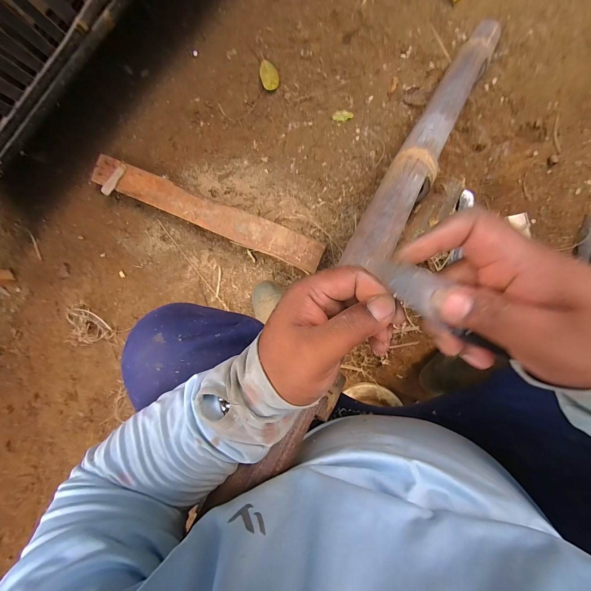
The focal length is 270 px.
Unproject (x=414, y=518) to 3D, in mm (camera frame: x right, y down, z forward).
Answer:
(88, 164, 196)

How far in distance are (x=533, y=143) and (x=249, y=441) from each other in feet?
3.103

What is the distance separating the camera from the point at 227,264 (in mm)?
773

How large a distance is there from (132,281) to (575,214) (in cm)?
122.7

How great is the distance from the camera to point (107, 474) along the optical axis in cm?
22.6

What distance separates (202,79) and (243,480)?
987mm

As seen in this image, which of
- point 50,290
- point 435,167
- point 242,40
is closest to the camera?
point 435,167

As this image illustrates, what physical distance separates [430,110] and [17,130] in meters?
0.905

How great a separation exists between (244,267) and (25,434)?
97.5cm

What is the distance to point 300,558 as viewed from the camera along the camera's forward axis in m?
0.165

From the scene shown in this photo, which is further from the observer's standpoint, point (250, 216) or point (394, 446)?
point (250, 216)

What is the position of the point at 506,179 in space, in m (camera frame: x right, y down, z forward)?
(0.535, -0.295, 0.679)

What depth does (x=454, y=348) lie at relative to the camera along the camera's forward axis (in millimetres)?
167

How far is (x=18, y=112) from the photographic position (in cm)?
60.0

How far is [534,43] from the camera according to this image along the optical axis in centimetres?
66.8

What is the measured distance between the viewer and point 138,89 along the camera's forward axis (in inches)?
31.71

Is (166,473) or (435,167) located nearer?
(166,473)

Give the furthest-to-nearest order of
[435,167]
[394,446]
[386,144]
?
[386,144] → [435,167] → [394,446]

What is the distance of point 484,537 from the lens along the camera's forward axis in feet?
0.604

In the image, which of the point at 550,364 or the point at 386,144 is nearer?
the point at 550,364

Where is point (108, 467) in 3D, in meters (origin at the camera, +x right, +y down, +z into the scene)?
(-0.161, 0.148, 0.230)

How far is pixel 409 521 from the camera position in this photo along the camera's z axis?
0.194 meters

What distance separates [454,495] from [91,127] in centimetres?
121.8
